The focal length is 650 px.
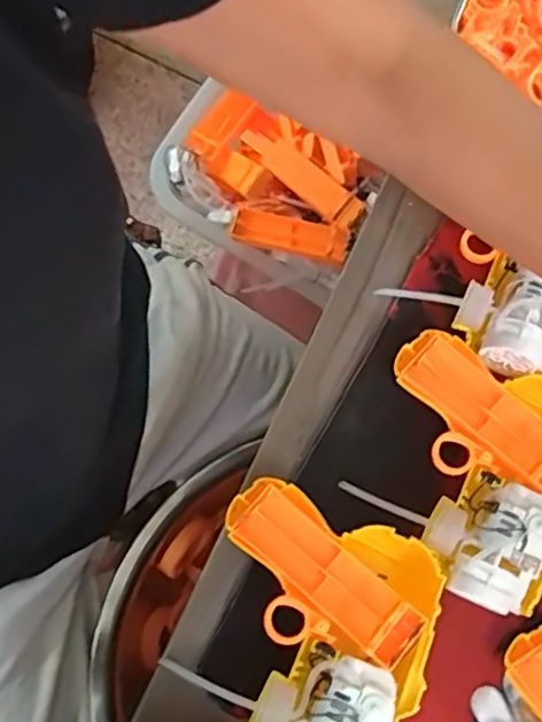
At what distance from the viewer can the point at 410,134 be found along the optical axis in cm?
29.5

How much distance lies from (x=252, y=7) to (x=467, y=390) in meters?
0.236

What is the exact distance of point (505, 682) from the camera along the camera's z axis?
0.356 m

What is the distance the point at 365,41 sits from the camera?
26.9cm

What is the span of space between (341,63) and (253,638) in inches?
11.07

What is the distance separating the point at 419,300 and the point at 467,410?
0.075 meters

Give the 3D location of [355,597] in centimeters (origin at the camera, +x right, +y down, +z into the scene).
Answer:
(4.7, 12.7, 34.0)

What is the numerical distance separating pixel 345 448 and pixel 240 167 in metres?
0.394

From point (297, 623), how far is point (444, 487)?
0.368ft

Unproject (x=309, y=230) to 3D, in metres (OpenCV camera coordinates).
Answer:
(0.040, -0.122, 0.618)

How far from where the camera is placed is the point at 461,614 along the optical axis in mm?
362

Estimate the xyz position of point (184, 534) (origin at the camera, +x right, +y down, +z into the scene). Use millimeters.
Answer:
(-70, 149, 552)

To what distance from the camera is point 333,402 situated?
39.6 centimetres

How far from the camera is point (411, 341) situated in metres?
0.394

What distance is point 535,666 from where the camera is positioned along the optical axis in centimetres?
34.9

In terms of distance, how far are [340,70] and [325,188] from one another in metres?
0.348

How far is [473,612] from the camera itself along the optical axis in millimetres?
364

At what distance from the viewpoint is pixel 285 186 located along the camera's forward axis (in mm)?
643
